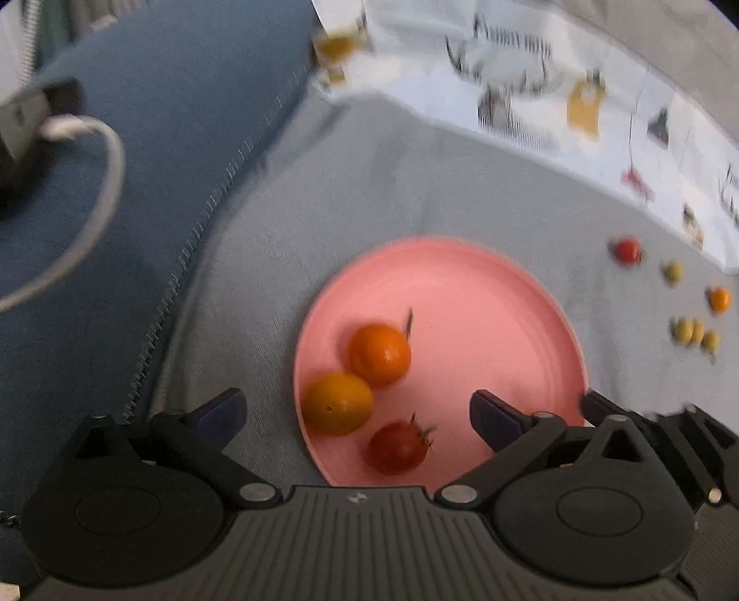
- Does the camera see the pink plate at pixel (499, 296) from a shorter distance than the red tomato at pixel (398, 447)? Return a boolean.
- false
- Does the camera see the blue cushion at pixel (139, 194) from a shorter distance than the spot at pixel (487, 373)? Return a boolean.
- true
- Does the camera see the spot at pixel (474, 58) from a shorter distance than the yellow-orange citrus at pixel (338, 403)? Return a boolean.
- false
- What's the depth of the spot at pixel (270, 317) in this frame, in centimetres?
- Somewhere near 21.5 centimetres.
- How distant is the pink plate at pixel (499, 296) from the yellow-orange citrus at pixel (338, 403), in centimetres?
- Looks like 14.8 centimetres.
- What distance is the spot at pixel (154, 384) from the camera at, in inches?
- Estimated at 6.9 inches.
